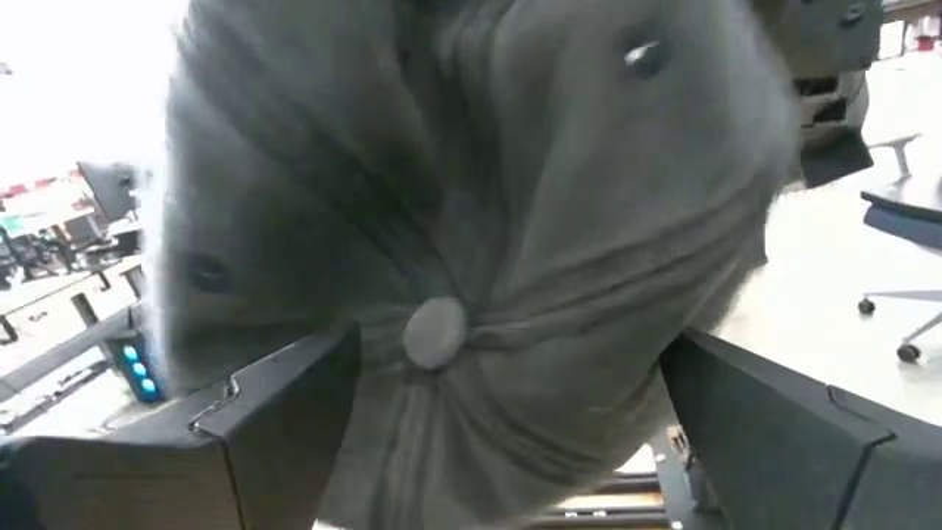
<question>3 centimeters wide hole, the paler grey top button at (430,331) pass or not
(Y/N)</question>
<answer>Y.</answer>
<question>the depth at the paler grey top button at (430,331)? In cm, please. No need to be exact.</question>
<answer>10 centimeters or so.</answer>
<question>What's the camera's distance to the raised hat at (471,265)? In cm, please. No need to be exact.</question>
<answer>The raised hat at (471,265) sits about 10 centimeters away.</answer>
